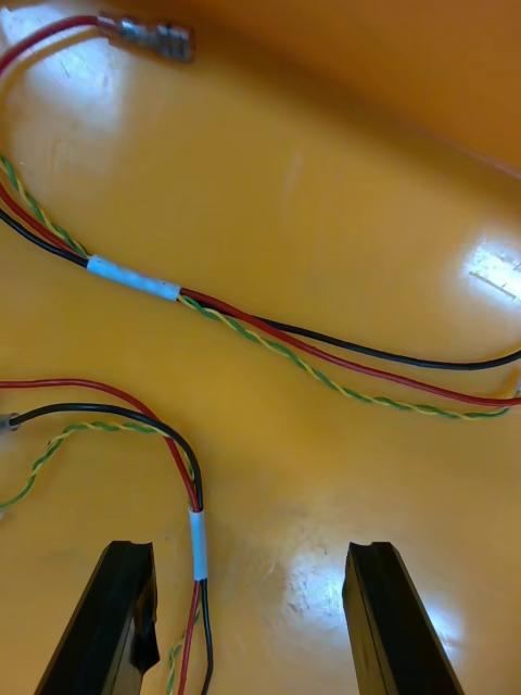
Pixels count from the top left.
Q1. From where the camera stands, is the spot at pixel [354, 457] or the spot at pixel [355, 616] closer?
A1. the spot at pixel [355, 616]

Q2. Camera-to-white sleeve at [198, 544] range? No need to be exact.
A2. 13 centimetres

Q3. How far back from the lens is the spot at pixel [96, 241]? No need to be exact.
A3. 11 centimetres

Q4. Which is the far one, the spot at pixel [337, 2] or the spot at pixel [437, 188]?
A4. the spot at pixel [437, 188]

Q5. Measure the straight-line distance from the white sleeve at [198, 544] to the spot at pixel [354, 457]. No need to be exact.
A5. 5 centimetres

Q6. What distance separates the spot at pixel [314, 367] from the camera? No need to be exact.
A6. 12 centimetres

